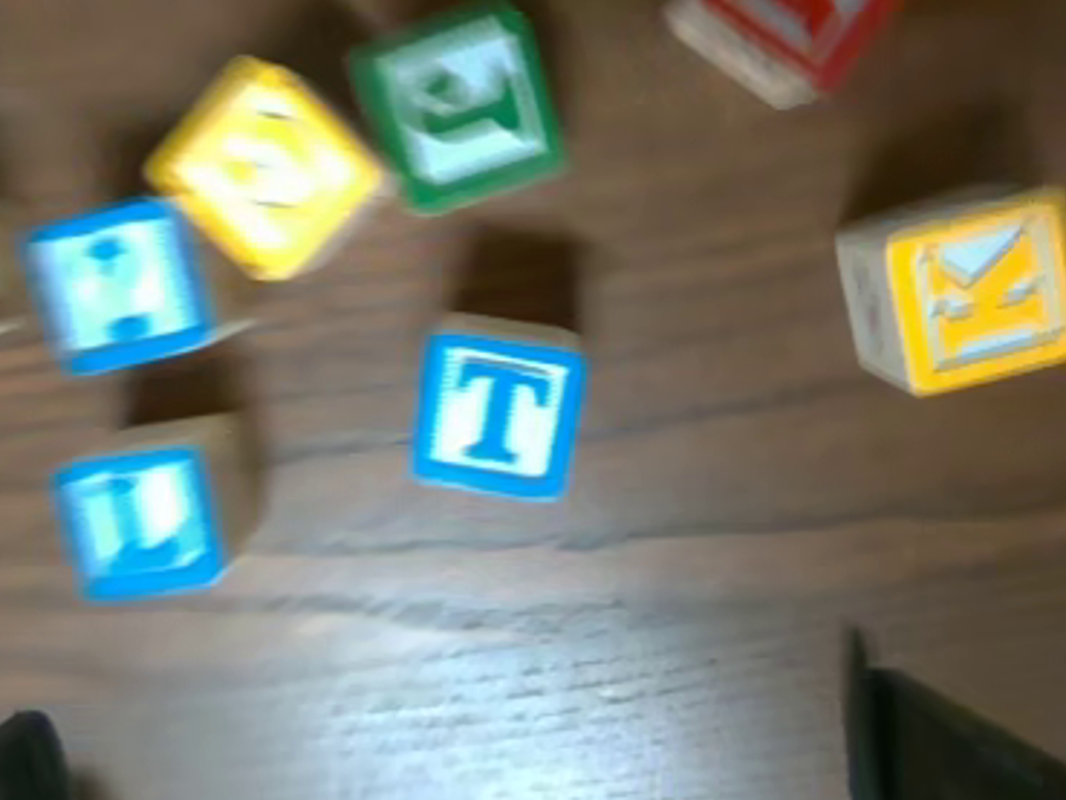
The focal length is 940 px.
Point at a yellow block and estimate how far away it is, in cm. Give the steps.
Pixel: (983, 264)
Opposite edges: (968, 212), (1005, 373)
Span in pixels = √((1005 - 968)² + (373 - 212)²) = 165 px
Actual span ≈ 3.0 cm
Depth = focal length · actual span / span in pixels = 940 · 3.0 / 165 = 17.1 cm
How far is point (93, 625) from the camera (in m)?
0.239
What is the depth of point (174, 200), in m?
0.181
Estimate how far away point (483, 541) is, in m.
0.223
